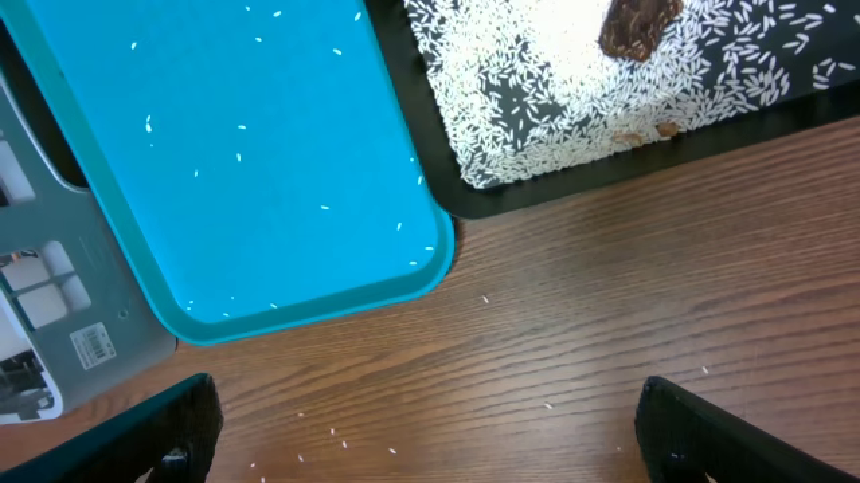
### What's the distance from my viewpoint to the teal tray @ [222, 101]? (Unit: cm) Number only.
32.2

### What's the distance from my viewpoint to the black tray @ [823, 108]? (Unit: cm) Number only.
21.2

### Which vertical way does the arm shift, in its camera's picture, to aim straight at the teal tray @ [222, 101]?
up

